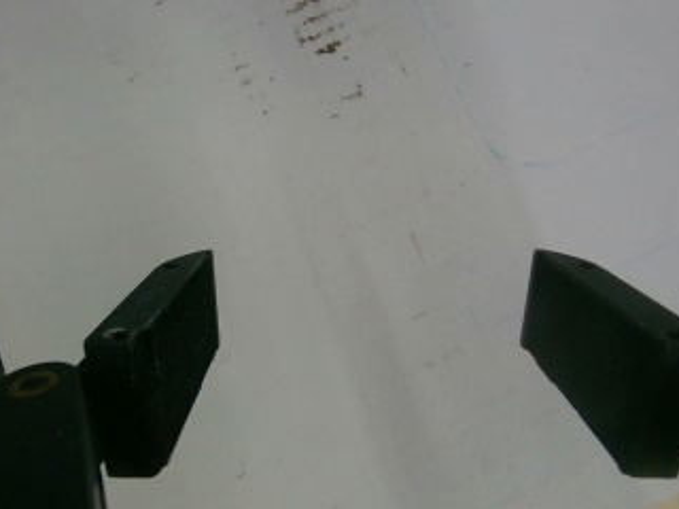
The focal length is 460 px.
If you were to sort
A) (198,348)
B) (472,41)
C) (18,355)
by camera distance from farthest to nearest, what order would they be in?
(472,41) → (18,355) → (198,348)

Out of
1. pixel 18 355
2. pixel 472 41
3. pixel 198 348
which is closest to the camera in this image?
pixel 198 348

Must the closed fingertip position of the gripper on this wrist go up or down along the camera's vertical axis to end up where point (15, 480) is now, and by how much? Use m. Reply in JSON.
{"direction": "down", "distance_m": 0.018}

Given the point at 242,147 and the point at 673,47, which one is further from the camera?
the point at 673,47

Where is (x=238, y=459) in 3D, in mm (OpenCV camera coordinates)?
(-54, 110, 245)

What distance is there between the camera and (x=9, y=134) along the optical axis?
10.41 inches

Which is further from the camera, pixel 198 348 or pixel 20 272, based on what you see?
pixel 20 272

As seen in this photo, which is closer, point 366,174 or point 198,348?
point 198,348

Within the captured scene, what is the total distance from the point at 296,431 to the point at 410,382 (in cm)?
6.8

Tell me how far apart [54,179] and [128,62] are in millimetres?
82

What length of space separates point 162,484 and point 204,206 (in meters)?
0.152

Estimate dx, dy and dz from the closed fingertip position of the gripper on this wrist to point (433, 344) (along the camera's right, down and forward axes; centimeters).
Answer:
(4.6, 4.4, 14.5)

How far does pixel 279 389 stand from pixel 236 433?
0.033 m

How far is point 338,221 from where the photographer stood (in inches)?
10.43

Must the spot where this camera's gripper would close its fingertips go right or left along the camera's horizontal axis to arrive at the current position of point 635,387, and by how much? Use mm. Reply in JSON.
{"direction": "right", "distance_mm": 40}

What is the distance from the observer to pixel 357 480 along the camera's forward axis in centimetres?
24.6

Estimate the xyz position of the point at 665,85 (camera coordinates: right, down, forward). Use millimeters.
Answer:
(200, -104, 285)

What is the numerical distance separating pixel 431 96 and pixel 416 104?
0.035ft

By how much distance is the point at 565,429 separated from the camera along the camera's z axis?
0.255m

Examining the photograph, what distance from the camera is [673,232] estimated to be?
10.76 inches

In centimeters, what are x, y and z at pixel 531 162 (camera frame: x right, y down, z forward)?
(11.4, -5.5, 27.5)

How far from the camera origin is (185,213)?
0.860ft

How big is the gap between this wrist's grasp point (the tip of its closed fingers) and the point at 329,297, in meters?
0.148

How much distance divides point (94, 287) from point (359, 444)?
170 mm

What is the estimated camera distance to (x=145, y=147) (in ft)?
0.874

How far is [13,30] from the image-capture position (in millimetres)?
273

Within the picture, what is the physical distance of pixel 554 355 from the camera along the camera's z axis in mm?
93
